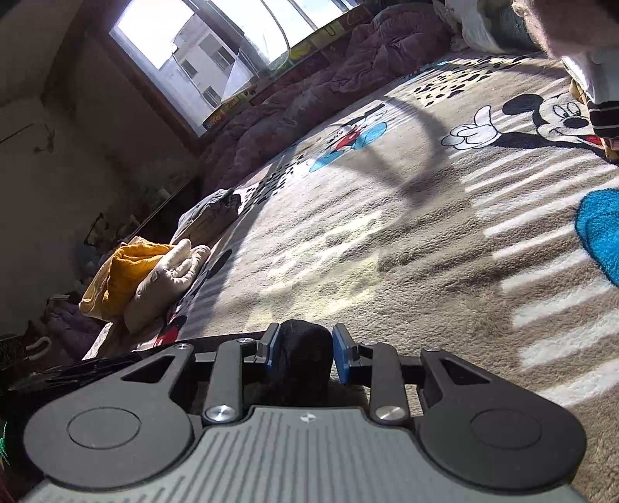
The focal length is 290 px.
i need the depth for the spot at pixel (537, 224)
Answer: Roughly 12.8 cm from the viewpoint.
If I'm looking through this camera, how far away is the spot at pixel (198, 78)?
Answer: Around 144.3 cm.
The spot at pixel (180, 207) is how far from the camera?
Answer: Looks like 178.3 cm.
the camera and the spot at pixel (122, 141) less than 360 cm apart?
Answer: Yes
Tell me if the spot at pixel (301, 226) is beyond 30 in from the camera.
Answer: No
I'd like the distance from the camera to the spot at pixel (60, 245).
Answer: About 137.3 cm from the camera.
